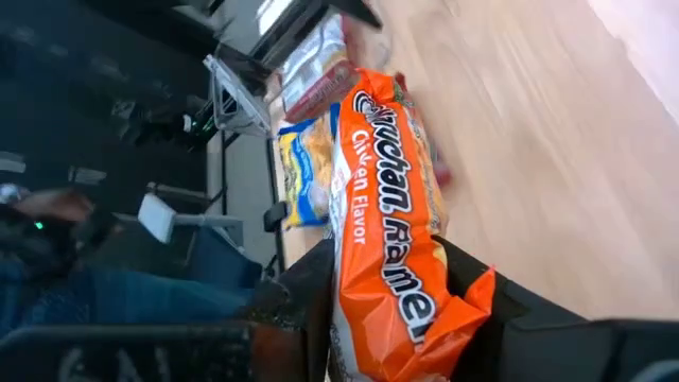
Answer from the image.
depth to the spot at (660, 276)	8.3 inches
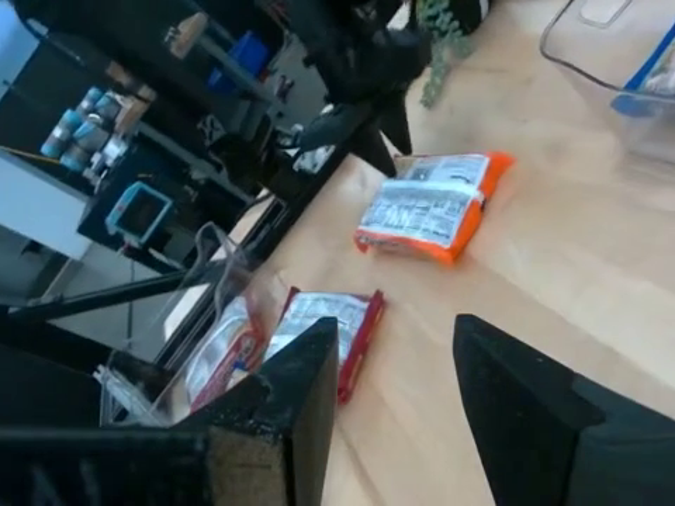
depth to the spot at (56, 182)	175.7 inches
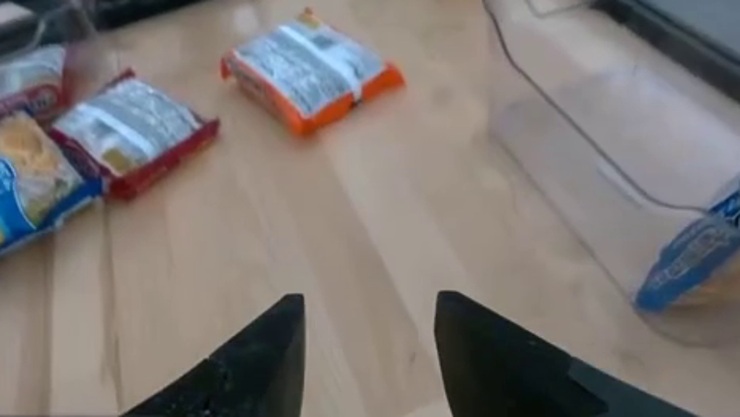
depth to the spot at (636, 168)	15.1 inches
